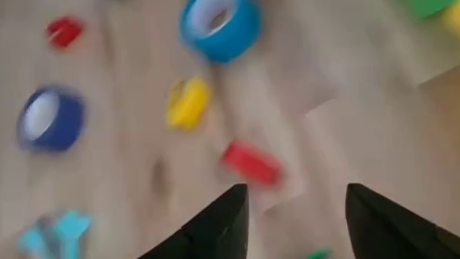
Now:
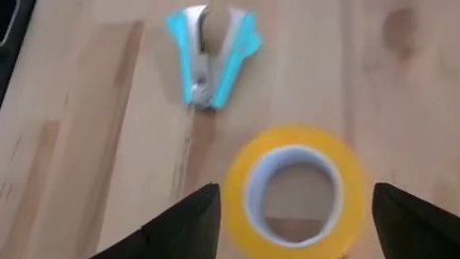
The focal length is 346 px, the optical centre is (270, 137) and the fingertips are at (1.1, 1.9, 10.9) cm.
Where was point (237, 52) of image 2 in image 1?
[70, 240]
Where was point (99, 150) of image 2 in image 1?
out of view
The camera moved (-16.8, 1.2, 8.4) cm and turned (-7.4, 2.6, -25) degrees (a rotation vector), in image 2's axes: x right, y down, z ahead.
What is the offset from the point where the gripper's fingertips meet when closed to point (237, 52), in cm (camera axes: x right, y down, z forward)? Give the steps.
In image 1: (70, 240)
Lens distortion: small
With the camera's turn undone = (70, 240) rotated by (7.4, -2.6, 25) degrees = (36, 99)
Parallax in x = 36 − 237 = -201 px
Pixels from centre = 36 − 270 = -234 px
Depth = (focal length × move right − pixels from centre × move ahead) / parallax = (346 × (-16.8) − (-234) × 8.4) / (-201) = (-5812.8 − (-1965.6)) / (-201) = -3847.2 / (-201) = 19.1 cm
Right of the camera = (x − centre x) × depth / focal length = (237 − 270) × 19.1 / 346 = -1.8 cm
Down from the camera = (y − centre y) × depth / focal length = (52 − 137) × 19.1 / 346 = -4.7 cm
From the fingertips = (right, down, depth) − fingertips = (-1.8, -4.7, 19.1) − (1.1, 1.9, 10.9) = (-2.9, -6.6, 8.2) cm
If I closed now, would that point be between the fingertips? no
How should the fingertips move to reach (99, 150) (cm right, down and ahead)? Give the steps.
In image 1: out of view, so can't triangulate
Depth by eye ≈ 20.3 cm
Right of the camera = (x − centre x) × depth / focal length = (99 − 270) × 20.3 / 346 = -10.0 cm
Down from the camera = (y − centre y) × depth / focal length = (150 − 137) × 20.3 / 346 = 0.8 cm
From the fingertips = (right, down, depth) − fingertips = (-10.0, 0.8, 20.3) − (1.1, 1.9, 10.9) = (-11.1, -1.1, 9.4) cm
If I closed now, would that point be between the fingertips? no
